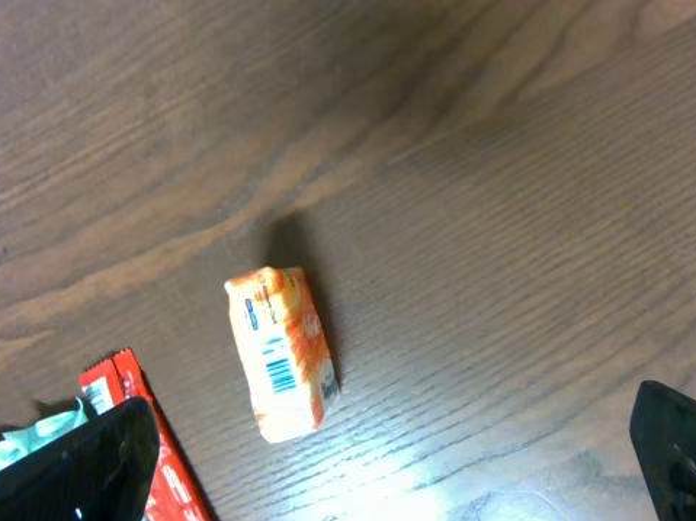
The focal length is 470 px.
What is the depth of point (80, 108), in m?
0.271
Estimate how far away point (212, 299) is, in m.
0.261
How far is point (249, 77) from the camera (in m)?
0.262
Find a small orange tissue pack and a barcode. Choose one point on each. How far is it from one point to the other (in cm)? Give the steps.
Small orange tissue pack: at (282, 347), depth ≈ 20.4 cm
Barcode: at (95, 391), depth ≈ 26.3 cm
Offset in the image plane ≈ 12.4 cm
Depth offset = 26.3 - 20.4 = 5.9 cm
Total distance = √(offset in the image plane² + depth offset²) = √(12.4² + 5.9²) = 13.7 cm
